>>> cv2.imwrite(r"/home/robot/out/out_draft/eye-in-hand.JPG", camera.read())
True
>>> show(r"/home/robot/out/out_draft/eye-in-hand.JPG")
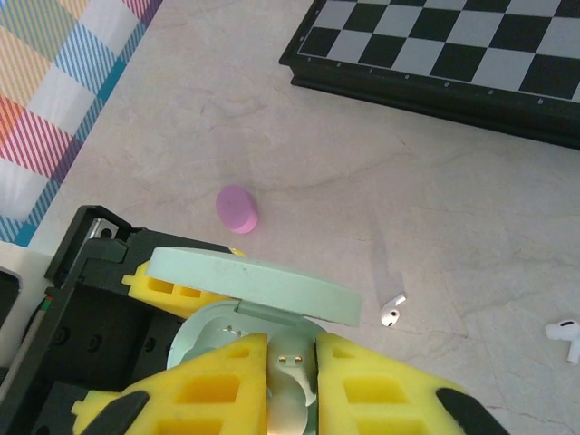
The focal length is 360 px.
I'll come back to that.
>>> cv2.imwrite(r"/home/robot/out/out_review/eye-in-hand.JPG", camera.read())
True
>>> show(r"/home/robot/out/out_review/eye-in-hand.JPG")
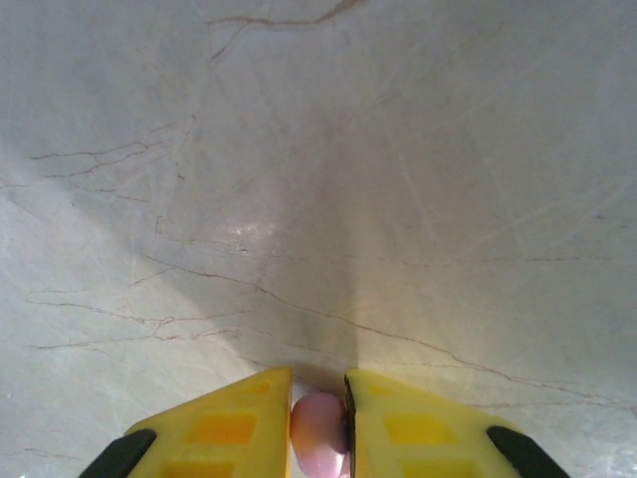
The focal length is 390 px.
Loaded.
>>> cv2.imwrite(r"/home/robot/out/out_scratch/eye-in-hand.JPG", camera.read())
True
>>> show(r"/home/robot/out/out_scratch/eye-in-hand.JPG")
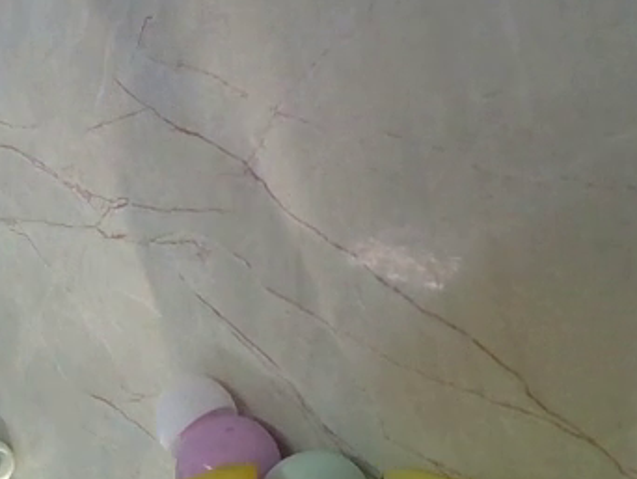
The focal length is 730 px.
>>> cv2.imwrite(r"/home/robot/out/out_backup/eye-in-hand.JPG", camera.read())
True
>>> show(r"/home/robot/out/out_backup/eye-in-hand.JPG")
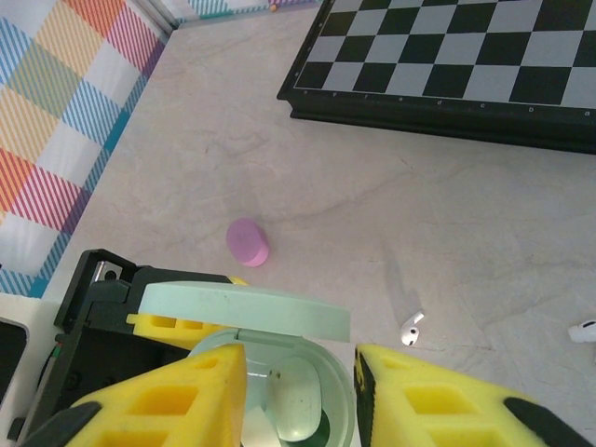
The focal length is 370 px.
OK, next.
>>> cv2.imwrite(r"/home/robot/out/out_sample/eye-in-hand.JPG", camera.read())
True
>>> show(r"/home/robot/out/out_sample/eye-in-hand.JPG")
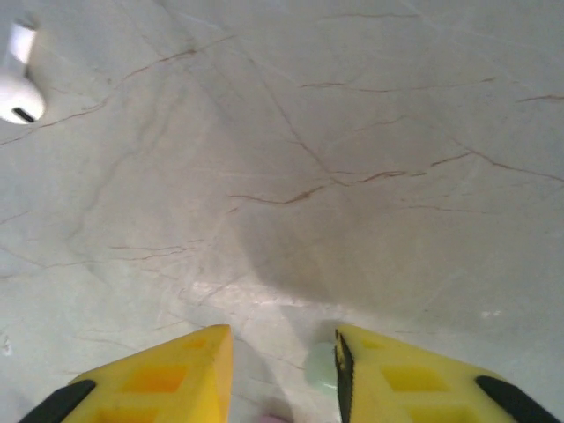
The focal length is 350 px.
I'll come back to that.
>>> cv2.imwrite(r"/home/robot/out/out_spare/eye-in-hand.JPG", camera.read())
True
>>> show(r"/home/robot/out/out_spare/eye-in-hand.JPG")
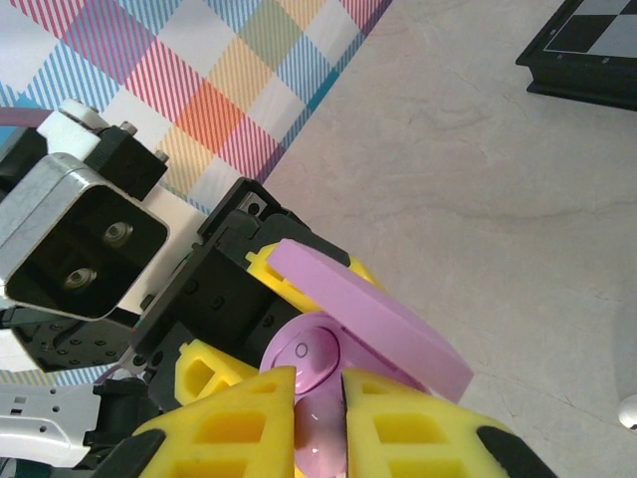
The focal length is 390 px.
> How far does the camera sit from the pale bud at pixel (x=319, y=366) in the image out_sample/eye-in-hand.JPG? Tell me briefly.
Depth: 11.5 centimetres.
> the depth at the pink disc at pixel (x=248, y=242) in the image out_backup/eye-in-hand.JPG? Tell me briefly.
41.6 centimetres.
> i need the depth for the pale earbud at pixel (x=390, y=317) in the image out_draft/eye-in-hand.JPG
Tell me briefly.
About 31.7 centimetres from the camera.
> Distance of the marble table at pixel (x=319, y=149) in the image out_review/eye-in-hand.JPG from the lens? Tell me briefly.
Close to 6.6 centimetres.
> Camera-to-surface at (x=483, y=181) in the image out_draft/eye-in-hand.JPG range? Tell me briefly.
About 33.6 centimetres.
